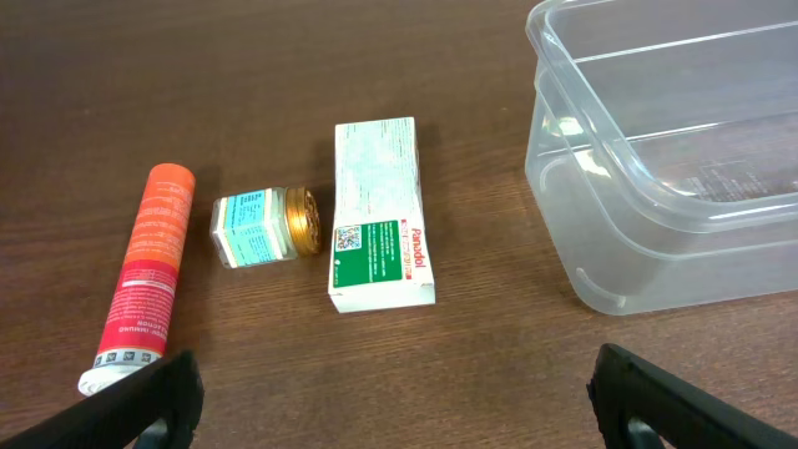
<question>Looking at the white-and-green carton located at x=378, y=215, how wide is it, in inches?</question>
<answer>~1.8 in</answer>
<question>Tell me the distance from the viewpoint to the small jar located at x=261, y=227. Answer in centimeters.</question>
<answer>~21.2 cm</answer>
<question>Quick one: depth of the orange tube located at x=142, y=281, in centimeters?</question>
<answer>~20.9 cm</answer>
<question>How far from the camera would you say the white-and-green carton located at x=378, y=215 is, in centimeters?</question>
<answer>~21.5 cm</answer>
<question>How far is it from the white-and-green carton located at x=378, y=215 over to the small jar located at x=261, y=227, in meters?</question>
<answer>~0.062 m</answer>
